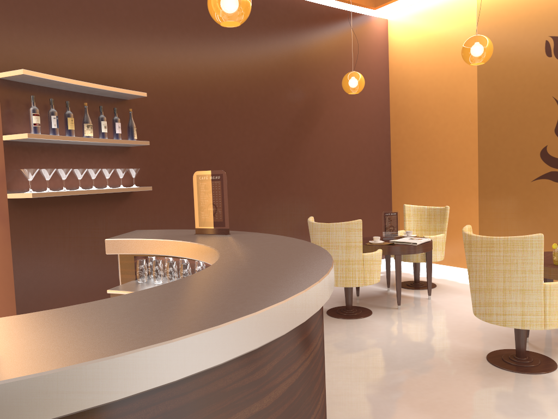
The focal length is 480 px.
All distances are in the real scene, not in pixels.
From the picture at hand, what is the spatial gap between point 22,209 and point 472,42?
14.1 feet

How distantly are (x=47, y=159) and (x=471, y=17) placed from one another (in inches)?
213

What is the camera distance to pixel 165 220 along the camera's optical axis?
5010mm

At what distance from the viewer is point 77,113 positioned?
13.5 ft

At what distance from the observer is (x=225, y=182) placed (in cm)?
308

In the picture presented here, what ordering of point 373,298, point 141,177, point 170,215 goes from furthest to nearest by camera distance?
point 373,298 > point 170,215 > point 141,177

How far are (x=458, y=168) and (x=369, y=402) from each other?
4377 millimetres

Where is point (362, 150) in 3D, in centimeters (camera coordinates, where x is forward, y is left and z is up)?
(724, -125, 89)

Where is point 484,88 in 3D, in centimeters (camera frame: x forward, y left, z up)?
(619, -264, 155)

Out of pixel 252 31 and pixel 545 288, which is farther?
pixel 252 31

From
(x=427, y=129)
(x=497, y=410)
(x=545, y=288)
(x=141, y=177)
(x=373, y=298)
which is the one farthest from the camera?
(x=427, y=129)

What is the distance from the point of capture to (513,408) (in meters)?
2.93

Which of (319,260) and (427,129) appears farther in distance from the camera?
(427,129)

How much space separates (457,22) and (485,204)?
96.7 inches

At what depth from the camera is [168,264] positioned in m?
2.92

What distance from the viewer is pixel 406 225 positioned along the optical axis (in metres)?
6.45

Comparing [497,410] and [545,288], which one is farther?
[545,288]

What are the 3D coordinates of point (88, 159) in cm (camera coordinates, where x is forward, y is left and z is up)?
(422, 167, 44)

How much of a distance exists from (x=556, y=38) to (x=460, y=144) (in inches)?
65.5

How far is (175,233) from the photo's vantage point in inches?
130

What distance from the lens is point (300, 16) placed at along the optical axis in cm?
645

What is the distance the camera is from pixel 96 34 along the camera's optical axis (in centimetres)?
430

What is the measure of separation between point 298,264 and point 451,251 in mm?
5376
